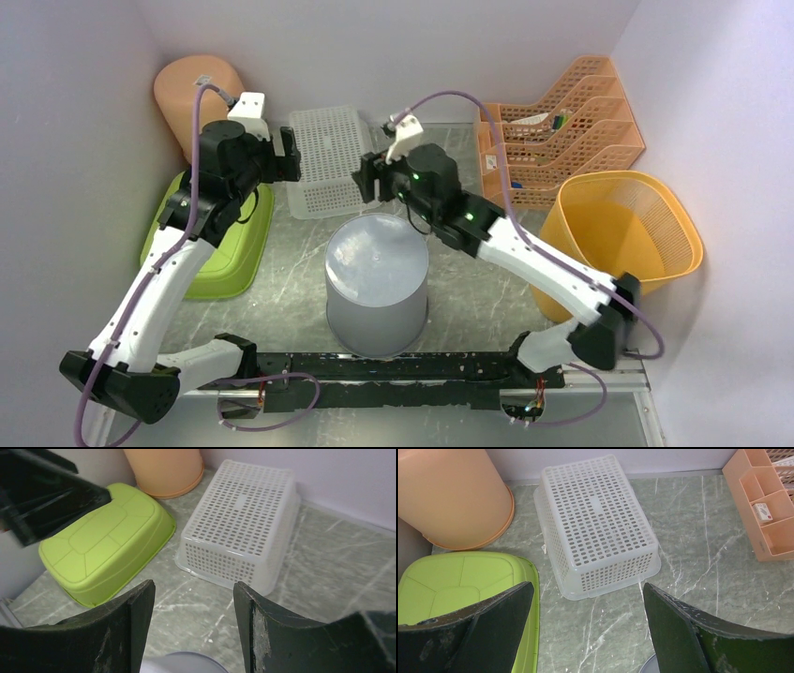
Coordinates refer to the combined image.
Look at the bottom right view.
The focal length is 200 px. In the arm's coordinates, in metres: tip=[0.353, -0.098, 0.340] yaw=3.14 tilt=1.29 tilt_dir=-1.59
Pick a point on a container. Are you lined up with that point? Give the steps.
Container: at (603, 537)
Going straight down, the gripper lands at: (585, 627)
Gap right in the image: about 0.034 m
Gap up in the image: about 0.171 m
Image right, in the arm's axes = (cos(yaw), sin(yaw)) = (cos(3.14), sin(3.14)) = (-1.000, 0.002)
Image up, in the arm's axes = (-sin(yaw), cos(yaw)) = (-0.002, -1.000)
Move = gap right * image right + gap up * image up = 0.034 * (-1.000, 0.002) + 0.171 * (-0.002, -1.000) = (-0.034, -0.171) m
Target = tip + move = (0.353, -0.098) + (-0.034, -0.171) = (0.319, -0.269) m
Length of the move = sqrt((-0.034)^2 + (-0.171)^2) = 0.174 m
Lined up (within 0.02 m)? 0.174 >= 0.02, so no
